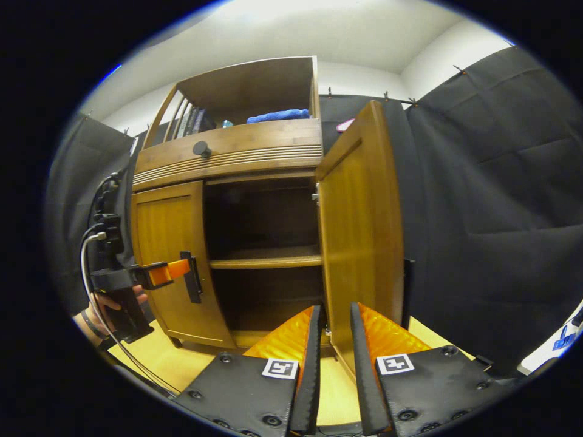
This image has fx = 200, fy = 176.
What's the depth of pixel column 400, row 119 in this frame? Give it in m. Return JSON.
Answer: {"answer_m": 0.889}
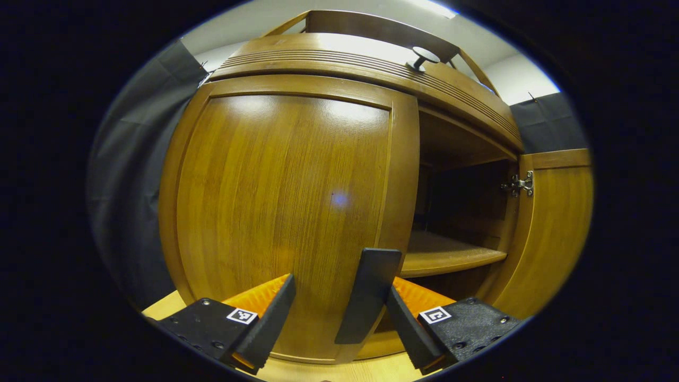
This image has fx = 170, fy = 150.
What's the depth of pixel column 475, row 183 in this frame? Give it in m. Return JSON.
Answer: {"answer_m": 0.307}
